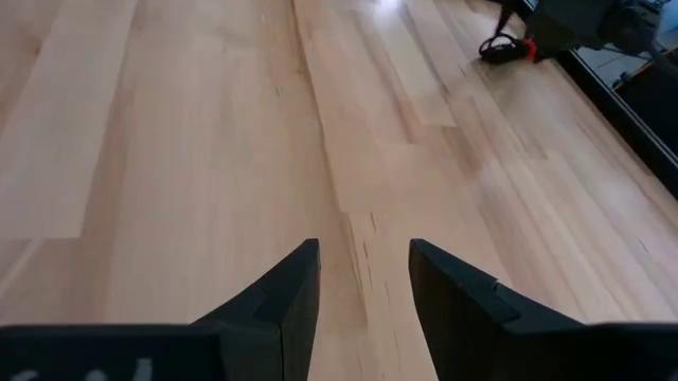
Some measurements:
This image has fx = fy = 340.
In this image, the depth of the point at (671, 298) is roughly 10.5 inches.
Weighing the point at (541, 138) against the point at (553, 189) for camera distance, the nearer is the point at (553, 189).
The point at (541, 138) and the point at (175, 115) are 13.4 inches apart.
Measured from the camera, the point at (56, 104) is 7.9 inches away.
Straight-line distance, the point at (56, 104) to the point at (553, 189): 14.9 inches.
